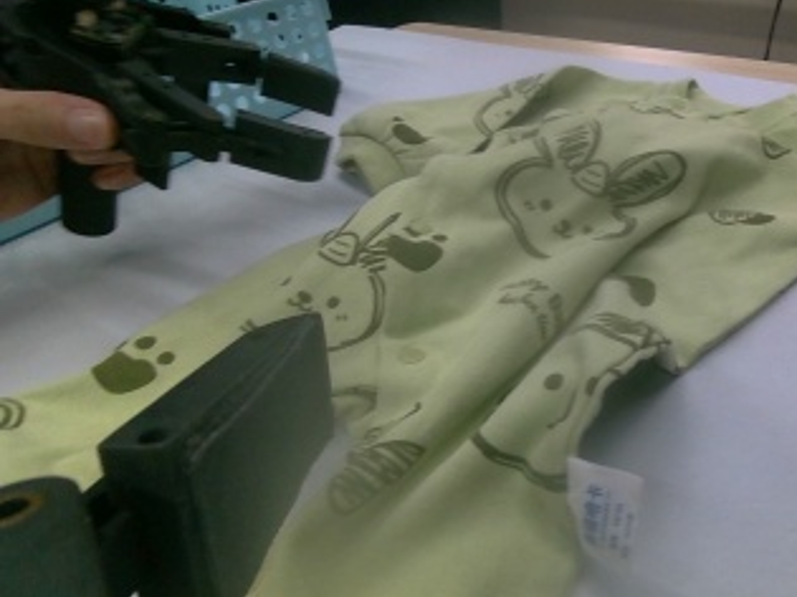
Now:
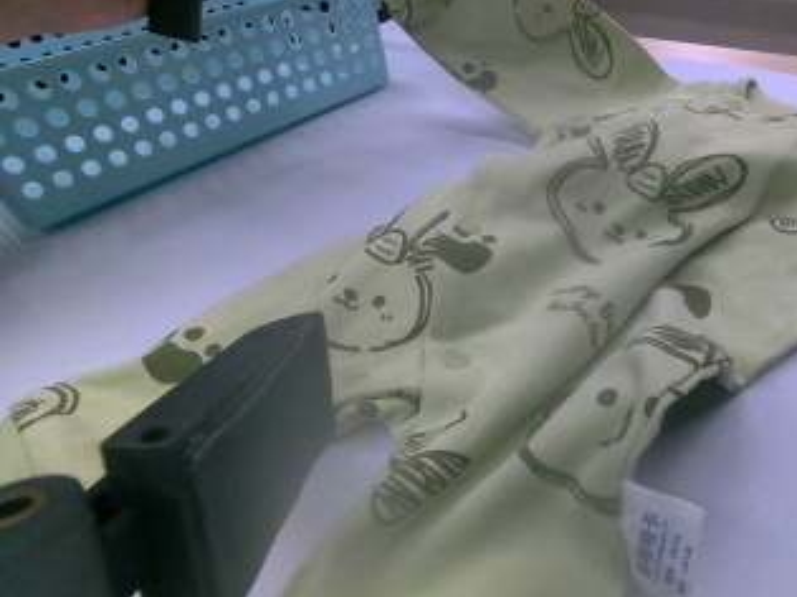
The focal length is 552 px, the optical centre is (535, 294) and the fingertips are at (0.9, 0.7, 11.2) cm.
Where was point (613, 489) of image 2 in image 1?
[560, 466]
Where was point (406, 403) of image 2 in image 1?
[362, 399]
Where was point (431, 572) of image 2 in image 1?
[392, 557]
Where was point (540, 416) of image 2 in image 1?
[493, 404]
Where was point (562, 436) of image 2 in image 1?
[513, 421]
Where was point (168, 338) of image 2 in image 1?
[118, 348]
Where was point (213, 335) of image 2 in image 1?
[167, 343]
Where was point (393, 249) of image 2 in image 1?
[346, 251]
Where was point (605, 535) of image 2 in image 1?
[555, 510]
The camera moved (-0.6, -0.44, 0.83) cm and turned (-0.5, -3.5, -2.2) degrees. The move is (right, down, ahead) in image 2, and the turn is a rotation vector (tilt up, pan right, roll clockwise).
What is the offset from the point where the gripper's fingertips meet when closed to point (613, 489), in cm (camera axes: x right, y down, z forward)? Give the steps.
Match in image 1: (560, 466)
Lens distortion: small
Corrected for the turn = (560, 466) rotated by (0.5, 3.5, 2.2) degrees = (587, 463)
Disparity in x = 587 - 613 = -26 px
Pixels from centre = 587 - 535 = 52 px
Depth = (focal length * move right - pixels from centre * move ahead) / disparity = (552 * (-0.6) - 52 * 0.83) / (-26) = (-331.2 - 43.16) / (-26) = -374.36 / (-26) = 14.4 cm
Right of the camera = (x - centre x) * depth / focal length = (613 - 535) * 14.4 / 552 = 2.0 cm
Down from the camera = (y - centre y) * depth / focal length = (489 - 294) * 14.4 / 552 = 5.1 cm
From the fingertips = (right, down, depth) - fingertips = (2.0, 5.1, 14.4) - (0.9, 0.7, 11.2) = (1.1, 4.4, 3.2) cm
If I closed now, would that point be between the fingertips? no
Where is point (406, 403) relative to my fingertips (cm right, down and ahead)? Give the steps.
Match in image 1: (362, 399)
Lens distortion: small
Corrected for the turn = (362, 399) rotated by (0.5, 3.5, 2.2) degrees = (395, 386)
Disparity in y = 386 - 403 = -17 px
Pixels from centre = 386 - 294 = 92 px
Depth = (focal length * move down - pixels from centre * move ahead) / disparity = (552 * (-0.44) - 92 * 0.83) / (-17) = (-242.88 - 76.36) / (-17) = -319.24 / (-17) = 18.8 cm
Right of the camera = (x - centre x) * depth / focal length = (406 - 535) * 18.8 / 552 = -4.4 cm
Down from the camera = (y - centre y) * depth / focal length = (403 - 294) * 18.8 / 552 = 3.7 cm
From the fingertips = (right, down, depth) - fingertips = (-4.4, 3.7, 18.8) - (0.9, 0.7, 11.2) = (-5.3, 3.0, 7.6) cm
If I closed now, would that point be between the fingertips? no
